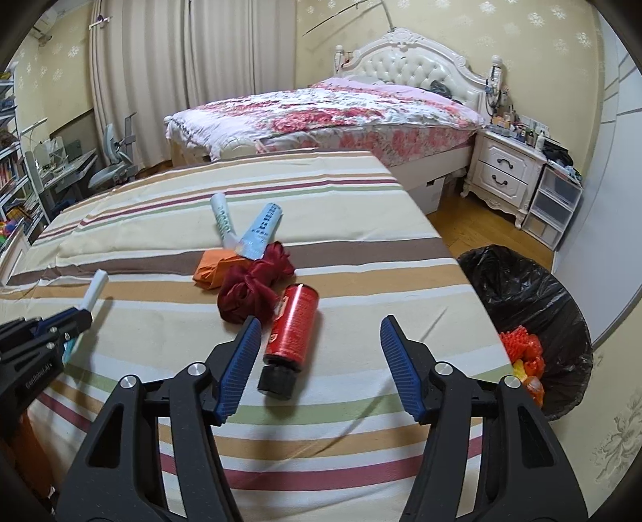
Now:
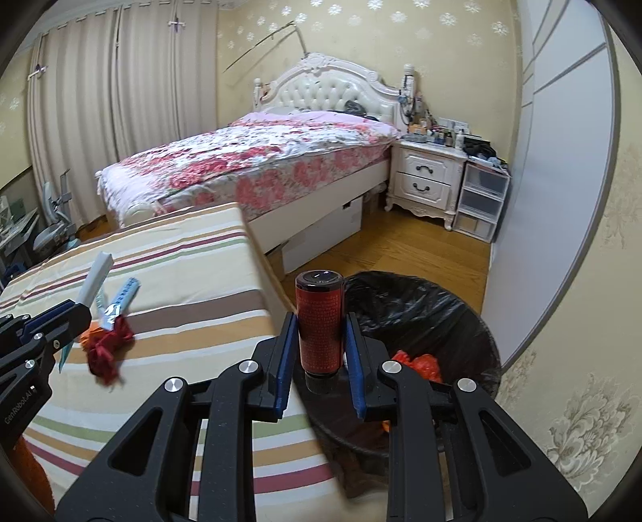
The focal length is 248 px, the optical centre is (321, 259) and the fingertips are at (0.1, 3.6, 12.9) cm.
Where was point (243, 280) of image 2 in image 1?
[419, 226]
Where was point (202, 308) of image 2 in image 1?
[386, 248]
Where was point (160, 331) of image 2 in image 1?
[334, 268]
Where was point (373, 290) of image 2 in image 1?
[500, 265]
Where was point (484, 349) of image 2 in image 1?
[579, 337]
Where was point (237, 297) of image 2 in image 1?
[423, 242]
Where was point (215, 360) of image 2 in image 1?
[424, 306]
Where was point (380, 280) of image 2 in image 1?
[506, 256]
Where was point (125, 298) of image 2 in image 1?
[270, 225]
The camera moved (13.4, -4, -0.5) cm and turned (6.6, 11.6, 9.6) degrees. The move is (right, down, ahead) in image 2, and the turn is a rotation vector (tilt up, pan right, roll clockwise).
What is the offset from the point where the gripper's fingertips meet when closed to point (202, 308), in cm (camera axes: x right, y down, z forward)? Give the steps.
In image 1: (386, 248)
Lens distortion: too large to triangulate
Depth: about 22.7 cm
Right of the camera: about -12.0 cm
Down from the camera: about 5.0 cm
From the fingertips = (right, down, depth) - fingertips = (-12.0, 5.0, 22.7) - (0.1, 3.6, 12.9) = (-12.1, 1.4, 9.8) cm
Between the fingers? no
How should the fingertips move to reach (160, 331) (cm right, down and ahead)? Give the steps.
In image 1: (334, 268)
Lens distortion: too large to triangulate
Depth: about 20.1 cm
Right of the camera: about -16.1 cm
Down from the camera: about 7.2 cm
From the fingertips = (right, down, depth) - fingertips = (-16.1, 7.2, 20.1) - (0.1, 3.6, 12.9) = (-16.2, 3.6, 7.2) cm
Between the fingers? no
